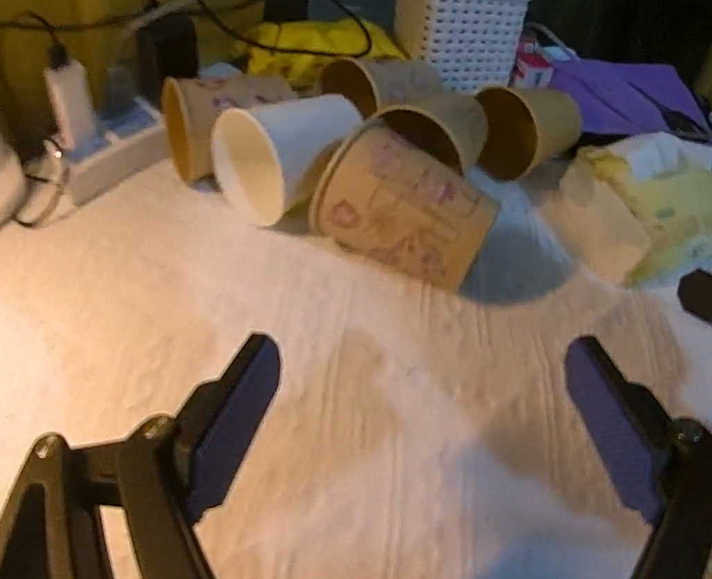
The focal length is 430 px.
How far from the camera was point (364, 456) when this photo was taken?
0.178 m

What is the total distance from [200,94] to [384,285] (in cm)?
16.6

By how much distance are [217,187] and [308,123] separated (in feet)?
0.292

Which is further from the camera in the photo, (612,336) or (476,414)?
(612,336)

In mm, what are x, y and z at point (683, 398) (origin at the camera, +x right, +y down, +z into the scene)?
(182, 71, 186)

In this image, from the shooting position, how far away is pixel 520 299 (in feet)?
0.757

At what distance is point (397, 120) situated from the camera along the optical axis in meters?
0.240

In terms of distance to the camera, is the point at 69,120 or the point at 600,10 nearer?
the point at 69,120

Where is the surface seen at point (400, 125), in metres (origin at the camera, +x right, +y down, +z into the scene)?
(0.026, -0.098, 0.242)

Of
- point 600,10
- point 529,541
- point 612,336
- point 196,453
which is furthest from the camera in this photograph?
point 600,10

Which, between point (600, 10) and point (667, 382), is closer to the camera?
point (667, 382)

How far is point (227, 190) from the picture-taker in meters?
0.265

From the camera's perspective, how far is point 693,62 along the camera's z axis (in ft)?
1.989

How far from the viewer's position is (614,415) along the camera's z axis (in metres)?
0.082

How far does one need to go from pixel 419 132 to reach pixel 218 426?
20.8 cm

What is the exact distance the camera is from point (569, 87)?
32.7 centimetres

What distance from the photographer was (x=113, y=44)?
251 mm

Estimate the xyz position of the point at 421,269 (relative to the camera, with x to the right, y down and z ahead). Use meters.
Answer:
(0.033, -0.010, 0.213)

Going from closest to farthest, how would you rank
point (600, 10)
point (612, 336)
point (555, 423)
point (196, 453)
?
1. point (196, 453)
2. point (555, 423)
3. point (612, 336)
4. point (600, 10)

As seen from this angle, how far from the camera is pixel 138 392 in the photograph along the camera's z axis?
0.616 ft

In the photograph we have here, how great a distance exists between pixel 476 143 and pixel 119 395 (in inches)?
10.03

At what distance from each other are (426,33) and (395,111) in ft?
0.411

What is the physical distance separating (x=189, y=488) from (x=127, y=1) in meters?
0.333
